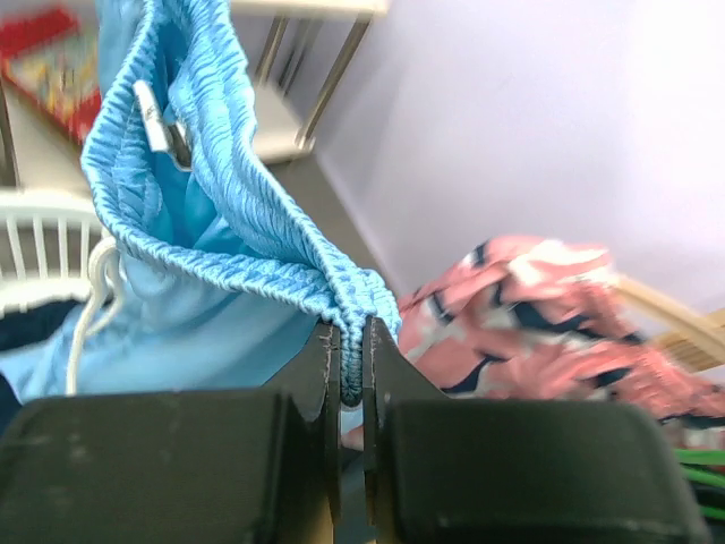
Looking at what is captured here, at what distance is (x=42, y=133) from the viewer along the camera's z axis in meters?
0.585

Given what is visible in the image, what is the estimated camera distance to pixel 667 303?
1.041 feet

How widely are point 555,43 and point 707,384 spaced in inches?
16.68

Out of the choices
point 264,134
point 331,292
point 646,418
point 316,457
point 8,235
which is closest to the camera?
point 646,418

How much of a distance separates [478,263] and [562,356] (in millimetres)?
116

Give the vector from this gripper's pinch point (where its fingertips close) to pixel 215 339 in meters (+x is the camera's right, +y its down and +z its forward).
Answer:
(-0.071, 0.016, 0.072)

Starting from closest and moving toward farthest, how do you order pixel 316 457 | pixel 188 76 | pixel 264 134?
1. pixel 316 457
2. pixel 188 76
3. pixel 264 134

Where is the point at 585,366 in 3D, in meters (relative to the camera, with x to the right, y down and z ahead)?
(0.183, 0.079, 0.365)

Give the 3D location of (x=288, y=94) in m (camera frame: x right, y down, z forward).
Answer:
(-0.163, -0.380, 0.951)

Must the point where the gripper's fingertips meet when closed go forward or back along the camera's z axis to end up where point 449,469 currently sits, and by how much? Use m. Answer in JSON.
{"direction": "back", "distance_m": 0.113}

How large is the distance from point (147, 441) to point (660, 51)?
1.992 feet

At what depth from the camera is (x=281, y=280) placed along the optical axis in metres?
0.154

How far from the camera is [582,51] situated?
0.527 metres

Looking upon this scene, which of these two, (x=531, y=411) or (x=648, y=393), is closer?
(x=531, y=411)

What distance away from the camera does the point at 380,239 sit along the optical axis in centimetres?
85.8

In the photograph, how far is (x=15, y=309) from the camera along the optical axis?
1.724ft

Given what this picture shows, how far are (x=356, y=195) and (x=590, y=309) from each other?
605 millimetres

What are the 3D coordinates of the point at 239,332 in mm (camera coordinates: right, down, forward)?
(-60, 29, 212)

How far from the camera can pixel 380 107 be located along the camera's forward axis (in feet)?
2.569

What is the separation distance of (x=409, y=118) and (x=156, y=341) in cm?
61.3

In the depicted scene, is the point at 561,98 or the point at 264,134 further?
the point at 264,134

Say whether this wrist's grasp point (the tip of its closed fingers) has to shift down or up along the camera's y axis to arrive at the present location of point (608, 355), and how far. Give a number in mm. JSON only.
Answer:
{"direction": "down", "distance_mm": 49}

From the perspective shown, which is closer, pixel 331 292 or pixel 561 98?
pixel 331 292

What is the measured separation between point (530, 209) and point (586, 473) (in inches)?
25.04

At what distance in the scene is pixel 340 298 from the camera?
134mm

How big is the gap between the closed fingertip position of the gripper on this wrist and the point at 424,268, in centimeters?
65.3

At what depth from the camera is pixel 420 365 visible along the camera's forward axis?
0.438m
